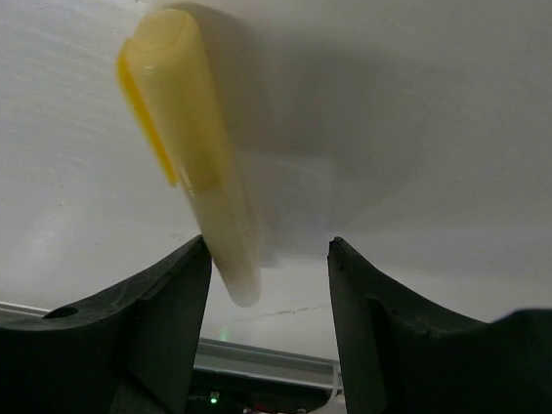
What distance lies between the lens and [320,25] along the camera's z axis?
0.088m

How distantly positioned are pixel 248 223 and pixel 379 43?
81 mm

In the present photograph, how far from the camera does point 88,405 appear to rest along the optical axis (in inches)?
2.53

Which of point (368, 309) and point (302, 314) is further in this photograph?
point (302, 314)

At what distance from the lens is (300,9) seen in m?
0.085

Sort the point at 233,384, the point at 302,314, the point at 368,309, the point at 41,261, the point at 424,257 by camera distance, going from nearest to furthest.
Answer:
1. the point at 368,309
2. the point at 424,257
3. the point at 41,261
4. the point at 302,314
5. the point at 233,384

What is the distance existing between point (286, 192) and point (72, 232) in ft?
0.323

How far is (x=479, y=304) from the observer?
0.640 feet

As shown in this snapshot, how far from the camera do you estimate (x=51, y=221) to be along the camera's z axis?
0.161 metres

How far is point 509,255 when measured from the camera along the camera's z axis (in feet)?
0.519

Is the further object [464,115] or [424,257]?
[424,257]

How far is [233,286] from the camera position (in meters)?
0.163

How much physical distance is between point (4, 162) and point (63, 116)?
38 millimetres

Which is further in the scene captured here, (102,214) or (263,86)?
(102,214)

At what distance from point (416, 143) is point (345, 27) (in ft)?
0.142

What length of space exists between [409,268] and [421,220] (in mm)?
36

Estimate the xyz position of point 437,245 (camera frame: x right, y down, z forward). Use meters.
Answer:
(0.066, 0.016, 0.156)

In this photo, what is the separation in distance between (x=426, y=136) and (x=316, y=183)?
38 millimetres

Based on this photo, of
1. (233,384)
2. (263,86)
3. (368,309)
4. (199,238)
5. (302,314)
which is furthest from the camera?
(233,384)

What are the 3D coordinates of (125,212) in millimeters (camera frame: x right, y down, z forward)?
(-59, 2, 152)

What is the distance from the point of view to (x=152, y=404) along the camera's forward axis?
88mm

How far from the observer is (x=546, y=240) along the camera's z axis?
148 millimetres

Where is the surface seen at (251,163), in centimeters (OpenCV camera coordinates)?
(-0.8, -1.4, 12.4)
